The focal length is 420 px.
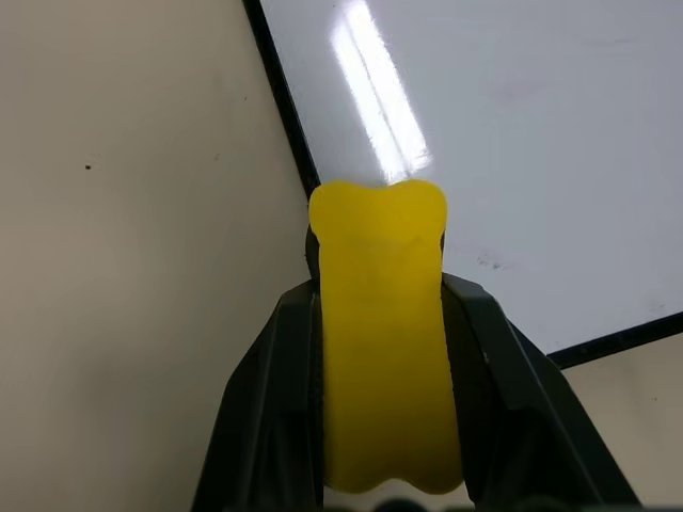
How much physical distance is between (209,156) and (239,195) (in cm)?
1.4

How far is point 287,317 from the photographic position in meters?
0.07

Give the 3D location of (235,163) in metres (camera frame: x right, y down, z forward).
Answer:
(-0.029, -0.026, 0.120)

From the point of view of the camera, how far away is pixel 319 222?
8.8cm

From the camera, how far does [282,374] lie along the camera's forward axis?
0.206ft

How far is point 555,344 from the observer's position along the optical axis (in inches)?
4.25

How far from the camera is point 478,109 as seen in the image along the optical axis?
0.386ft

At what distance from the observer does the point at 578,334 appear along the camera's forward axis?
0.11 m

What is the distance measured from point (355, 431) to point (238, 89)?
0.322 ft

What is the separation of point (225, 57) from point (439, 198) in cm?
7.8

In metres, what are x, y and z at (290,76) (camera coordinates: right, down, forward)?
(-0.013, -0.051, 0.120)

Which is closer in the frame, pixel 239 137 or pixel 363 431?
pixel 363 431

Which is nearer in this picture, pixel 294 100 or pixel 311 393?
pixel 311 393

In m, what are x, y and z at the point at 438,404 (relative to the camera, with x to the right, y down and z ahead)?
(0.018, 0.027, 0.075)

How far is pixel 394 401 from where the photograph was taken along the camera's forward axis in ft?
0.25

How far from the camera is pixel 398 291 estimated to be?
0.08 meters

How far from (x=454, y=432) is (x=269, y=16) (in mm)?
118

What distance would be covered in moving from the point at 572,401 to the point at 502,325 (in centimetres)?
1.5

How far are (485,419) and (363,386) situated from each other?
0.02m

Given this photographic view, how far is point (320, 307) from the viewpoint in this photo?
8.1 centimetres

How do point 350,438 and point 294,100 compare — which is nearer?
point 350,438
